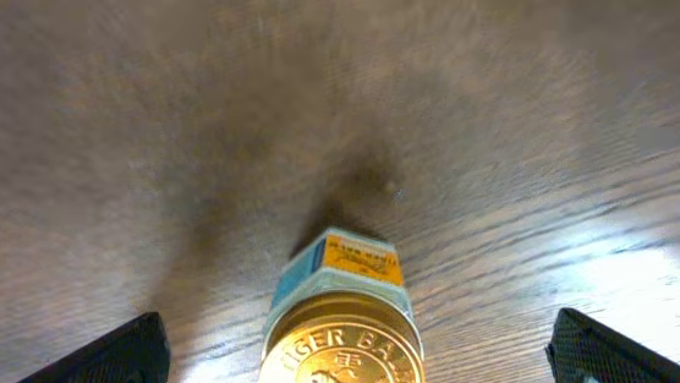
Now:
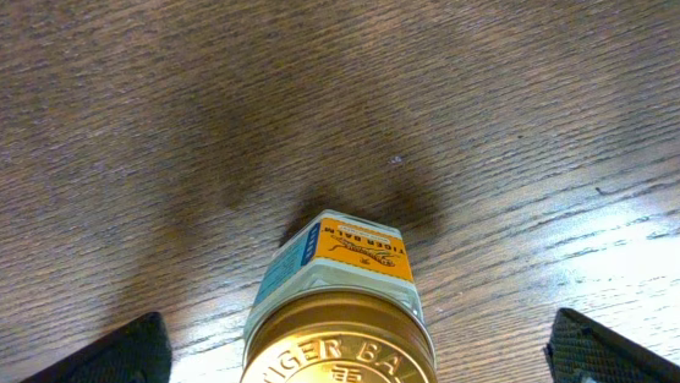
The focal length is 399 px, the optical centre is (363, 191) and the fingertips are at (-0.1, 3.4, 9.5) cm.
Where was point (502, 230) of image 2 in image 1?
[482, 246]
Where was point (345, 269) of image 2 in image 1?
[347, 276]
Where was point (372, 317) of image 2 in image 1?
[369, 312]
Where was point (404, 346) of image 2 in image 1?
[396, 336]
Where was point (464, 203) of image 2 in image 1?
[449, 223]
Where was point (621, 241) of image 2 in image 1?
[588, 255]
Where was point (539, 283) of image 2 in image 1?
[517, 293]
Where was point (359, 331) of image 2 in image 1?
[359, 322]
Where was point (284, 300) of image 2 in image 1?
[296, 301]
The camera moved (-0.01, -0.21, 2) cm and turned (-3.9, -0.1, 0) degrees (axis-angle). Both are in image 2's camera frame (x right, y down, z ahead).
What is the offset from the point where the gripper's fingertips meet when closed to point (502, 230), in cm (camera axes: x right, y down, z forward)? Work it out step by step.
Match in image 1: (482, 246)
Lens distortion: small
Without the rotation = (482, 246) rotated by (3.9, 0.1, 0) degrees = (482, 219)
Shift in x = 482 − 502 = -20 px
Pixels from centre = 482 − 363 = 119 px
Depth = (focal length × move right − pixels from centre × move ahead) ÷ shift = (399 × (-0.01) − 119 × 2) ÷ (-20) = (-3.99 − 238) ÷ (-20) = -241.99 ÷ (-20) = 12.1 cm
Right of the camera = (x − centre x) × depth ÷ focal length = (502 − 363) × 12.1 ÷ 399 = 4.2 cm
Down from the camera = (y − centre y) × depth ÷ focal length = (230 − 191) × 12.1 ÷ 399 = 1.2 cm
Offset = (right, down, depth) − fingertips = (4.2, 1.2, 12.1) − (-0.1, 3.4, 9.5) = (4.3, -2.2, 2.6) cm
Between the fingers? no
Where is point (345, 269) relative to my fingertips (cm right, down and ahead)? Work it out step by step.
Match in image 1: (347, 276)
Lens distortion: small
Without the rotation = (347, 276) rotated by (3.9, 0.1, 0) degrees = (348, 248)
Shift in y = 248 − 269 = -21 px
Pixels from centre = 248 − 191 = 57 px
Depth = (focal length × move down − pixels from centre × move ahead) ÷ shift = (399 × (-0.21) − 57 × 2) ÷ (-21) = (-83.79 − 114) ÷ (-21) = -197.79 ÷ (-21) = 9.4 cm
Right of the camera = (x − centre x) × depth ÷ focal length = (345 − 363) × 9.4 ÷ 399 = -0.4 cm
Down from the camera = (y − centre y) × depth ÷ focal length = (269 − 191) × 9.4 ÷ 399 = 1.8 cm
Offset = (right, down, depth) − fingertips = (-0.4, 1.8, 9.4) − (-0.1, 3.4, 9.5) = (-0.3, -1.6, -0.1) cm
Between the fingers? maybe
